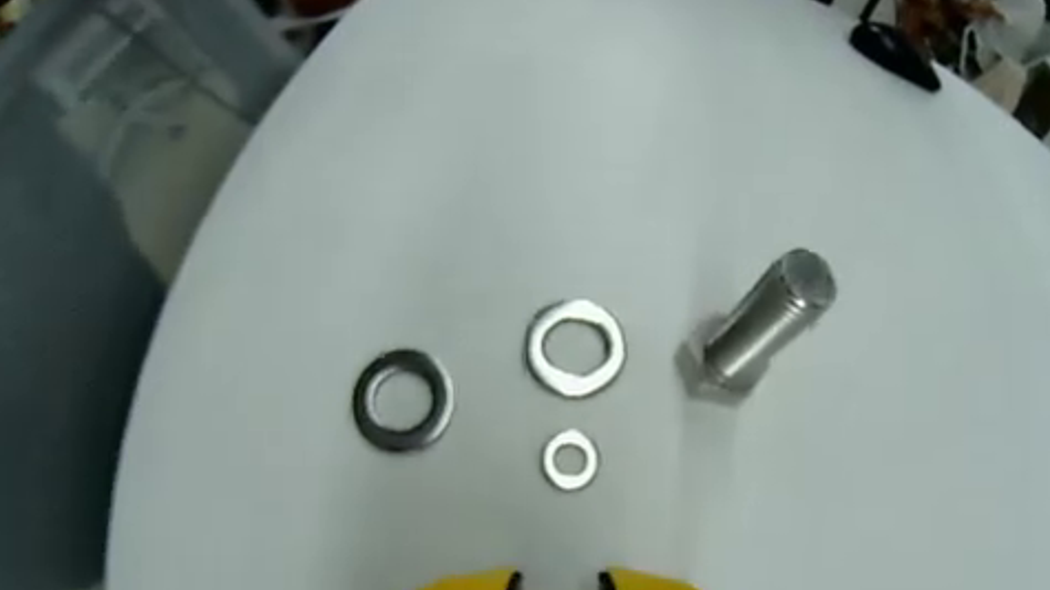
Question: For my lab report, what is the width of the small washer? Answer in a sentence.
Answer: My estimate is 1.8 cm.

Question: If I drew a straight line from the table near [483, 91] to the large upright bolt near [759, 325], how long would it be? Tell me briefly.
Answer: Somewhere around 18.3 cm.

